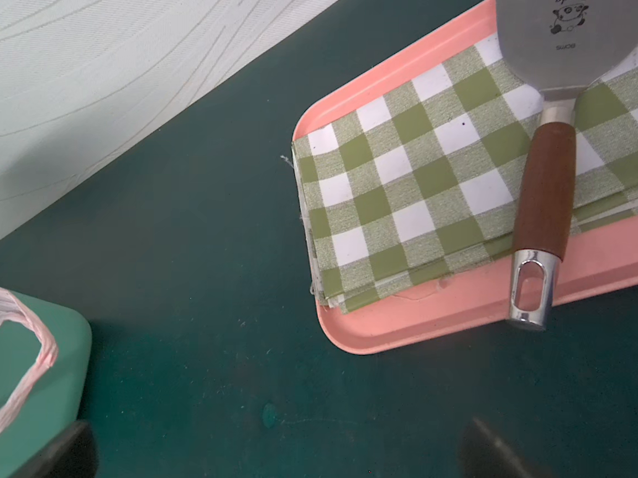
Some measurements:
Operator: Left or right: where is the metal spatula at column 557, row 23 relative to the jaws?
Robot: The metal spatula at column 557, row 23? right.
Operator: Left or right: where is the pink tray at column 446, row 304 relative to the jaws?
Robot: The pink tray at column 446, row 304? right.
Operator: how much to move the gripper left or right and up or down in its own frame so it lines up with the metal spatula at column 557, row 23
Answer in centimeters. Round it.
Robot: Shift 18 centimeters to the right and 9 centimeters up.
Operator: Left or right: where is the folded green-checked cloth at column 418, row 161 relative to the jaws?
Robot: The folded green-checked cloth at column 418, row 161? right.
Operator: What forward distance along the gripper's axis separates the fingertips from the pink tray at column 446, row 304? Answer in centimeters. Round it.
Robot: The pink tray at column 446, row 304 is 13 centimeters ahead.
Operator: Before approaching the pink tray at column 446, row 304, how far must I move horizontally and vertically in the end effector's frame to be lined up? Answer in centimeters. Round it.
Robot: To line the gripper up with the pink tray at column 446, row 304 in its own frame, it should move 11 centimeters to the right and 5 centimeters down.
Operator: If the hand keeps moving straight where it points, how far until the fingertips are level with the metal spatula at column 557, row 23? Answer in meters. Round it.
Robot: Around 0.21 meters to go.
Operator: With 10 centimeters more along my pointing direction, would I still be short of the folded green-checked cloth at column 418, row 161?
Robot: yes
